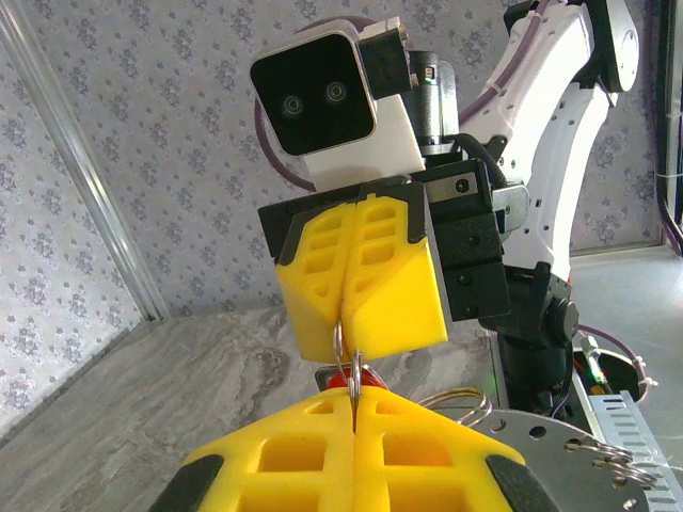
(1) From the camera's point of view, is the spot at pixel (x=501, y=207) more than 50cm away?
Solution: No
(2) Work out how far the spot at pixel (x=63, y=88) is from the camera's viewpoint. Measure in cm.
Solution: 79.7cm
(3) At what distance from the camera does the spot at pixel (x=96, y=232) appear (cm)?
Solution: 87.7cm
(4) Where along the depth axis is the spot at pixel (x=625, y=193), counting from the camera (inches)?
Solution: 26.0in
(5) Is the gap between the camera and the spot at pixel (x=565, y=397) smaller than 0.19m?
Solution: No
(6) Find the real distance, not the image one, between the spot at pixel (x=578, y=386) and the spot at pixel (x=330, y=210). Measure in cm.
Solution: 42.3cm
